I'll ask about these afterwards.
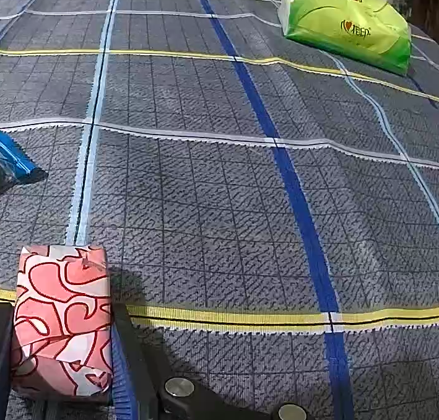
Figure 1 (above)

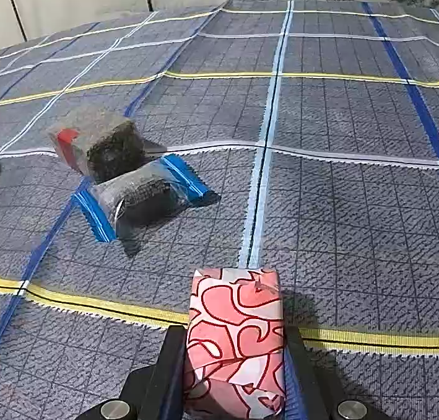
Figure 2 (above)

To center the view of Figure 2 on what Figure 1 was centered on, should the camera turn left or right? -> right
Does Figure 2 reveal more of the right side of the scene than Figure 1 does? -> no
